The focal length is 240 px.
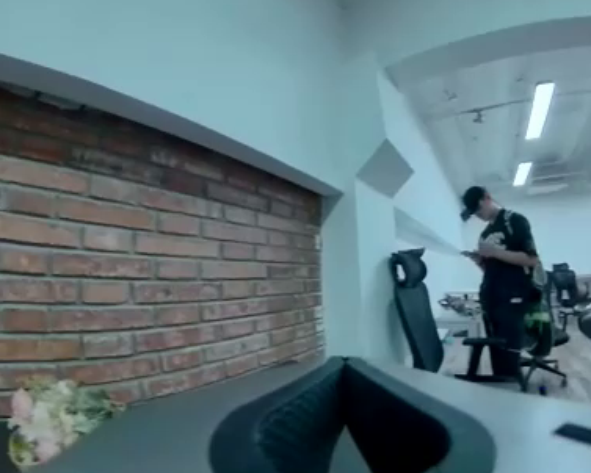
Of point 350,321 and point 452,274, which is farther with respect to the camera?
point 452,274

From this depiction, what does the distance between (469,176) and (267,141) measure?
4659 millimetres

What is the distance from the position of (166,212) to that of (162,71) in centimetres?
34.0

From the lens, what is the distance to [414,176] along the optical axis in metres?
1.783

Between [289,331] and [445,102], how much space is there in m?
2.891

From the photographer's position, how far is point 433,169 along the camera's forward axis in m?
2.489

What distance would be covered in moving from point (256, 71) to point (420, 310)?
1.187m

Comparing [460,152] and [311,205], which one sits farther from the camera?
[460,152]

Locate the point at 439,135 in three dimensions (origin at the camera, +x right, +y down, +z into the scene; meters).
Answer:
(1.967, -1.466, 2.767)

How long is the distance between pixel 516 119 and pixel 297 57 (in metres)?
3.226

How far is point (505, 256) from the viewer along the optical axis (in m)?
1.042

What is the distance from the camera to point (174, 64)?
489 millimetres

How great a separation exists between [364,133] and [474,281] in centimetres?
364.6

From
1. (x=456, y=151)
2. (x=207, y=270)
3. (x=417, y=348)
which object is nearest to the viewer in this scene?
(x=207, y=270)

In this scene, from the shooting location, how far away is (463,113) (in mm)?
2225

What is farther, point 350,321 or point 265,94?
point 350,321

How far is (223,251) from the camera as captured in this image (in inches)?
27.86

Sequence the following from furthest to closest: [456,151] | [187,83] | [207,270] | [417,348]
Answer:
1. [456,151]
2. [417,348]
3. [207,270]
4. [187,83]

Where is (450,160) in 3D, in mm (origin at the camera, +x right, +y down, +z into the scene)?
(2579, -1339, 3346)

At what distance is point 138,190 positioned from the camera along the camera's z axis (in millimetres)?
553

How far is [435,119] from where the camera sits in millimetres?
2460

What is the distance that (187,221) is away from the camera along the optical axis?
64.0 cm

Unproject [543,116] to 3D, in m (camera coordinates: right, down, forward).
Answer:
(2.769, -1.469, 1.634)
